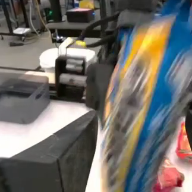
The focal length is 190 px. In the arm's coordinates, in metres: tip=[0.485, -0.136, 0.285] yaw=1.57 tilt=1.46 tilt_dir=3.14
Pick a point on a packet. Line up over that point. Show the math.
Packet: at (141, 91)
Going straight down, the gripper lands at: (143, 120)
Gap right in the picture ≈ -0.002 m
Gap up in the picture ≈ 0.007 m
Picture right, in the arm's axes = (cos(yaw), sin(yaw)) = (cos(1.57), sin(1.57)) = (0.001, 1.000)
Picture up, in the arm's axes = (-sin(yaw), cos(yaw)) = (-1.000, 0.001)
Move = gap right · picture right + gap up · picture up = -0.002 · (0.001, 1.000) + 0.007 · (-1.000, 0.001) = (-0.007, -0.002) m
New position = tip + move = (0.485, -0.136) + (-0.007, -0.002) = (0.478, -0.138) m
Length of the move = √((-0.007)² + (-0.002)²) = 0.007 m
Lined up to begin with (within 0.02 m)? 0.007 < 0.02, so yes
